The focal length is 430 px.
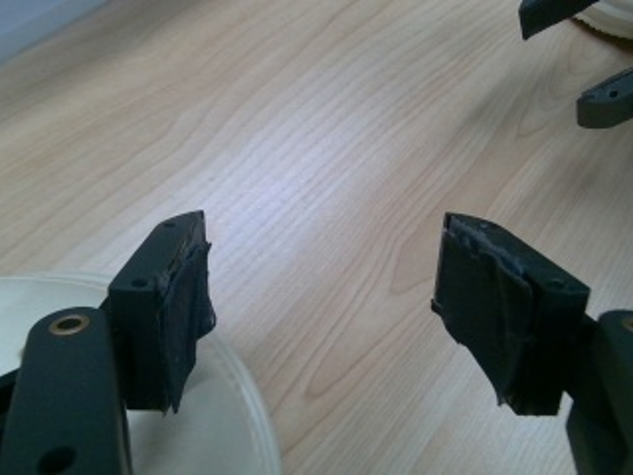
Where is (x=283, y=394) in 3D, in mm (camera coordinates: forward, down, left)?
(166, 61, 13)

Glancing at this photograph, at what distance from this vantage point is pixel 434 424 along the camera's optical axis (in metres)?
0.176

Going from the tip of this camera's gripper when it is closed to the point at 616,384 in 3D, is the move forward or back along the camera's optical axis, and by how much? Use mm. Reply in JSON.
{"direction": "back", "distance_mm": 49}

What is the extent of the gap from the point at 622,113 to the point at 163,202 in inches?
7.71

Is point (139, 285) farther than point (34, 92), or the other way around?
point (34, 92)

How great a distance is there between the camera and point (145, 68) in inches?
8.25

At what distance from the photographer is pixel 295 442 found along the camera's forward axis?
0.160 metres

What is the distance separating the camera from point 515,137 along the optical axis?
0.251 m

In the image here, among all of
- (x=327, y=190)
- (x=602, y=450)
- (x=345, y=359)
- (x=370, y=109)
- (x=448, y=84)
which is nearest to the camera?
(x=602, y=450)

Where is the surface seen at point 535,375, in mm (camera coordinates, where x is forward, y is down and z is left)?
(79, 24, -39)

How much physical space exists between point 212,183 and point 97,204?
0.165ft

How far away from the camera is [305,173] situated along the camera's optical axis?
20.8cm

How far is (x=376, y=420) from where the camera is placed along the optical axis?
0.171 metres

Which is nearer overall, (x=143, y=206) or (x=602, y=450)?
(x=602, y=450)

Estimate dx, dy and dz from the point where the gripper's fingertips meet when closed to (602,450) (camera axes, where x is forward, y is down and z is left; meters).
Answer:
(-0.046, 0.029, -0.041)

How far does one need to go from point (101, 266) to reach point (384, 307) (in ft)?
0.394

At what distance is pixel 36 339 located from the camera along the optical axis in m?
0.063

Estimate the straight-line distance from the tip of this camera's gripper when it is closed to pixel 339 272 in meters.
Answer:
0.081

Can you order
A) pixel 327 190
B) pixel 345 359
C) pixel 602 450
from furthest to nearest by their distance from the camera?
pixel 327 190 > pixel 345 359 > pixel 602 450

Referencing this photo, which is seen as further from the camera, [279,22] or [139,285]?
[279,22]

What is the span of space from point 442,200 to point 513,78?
0.109 m

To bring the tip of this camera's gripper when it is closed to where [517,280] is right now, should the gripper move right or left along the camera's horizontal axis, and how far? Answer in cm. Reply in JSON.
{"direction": "right", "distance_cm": 3.5}

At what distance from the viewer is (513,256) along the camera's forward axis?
0.084m

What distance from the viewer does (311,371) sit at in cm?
17.2

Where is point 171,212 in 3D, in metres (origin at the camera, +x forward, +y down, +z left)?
(0.183, -0.011, 0.064)

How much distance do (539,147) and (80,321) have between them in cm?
25.5

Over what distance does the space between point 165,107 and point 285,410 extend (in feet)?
0.488
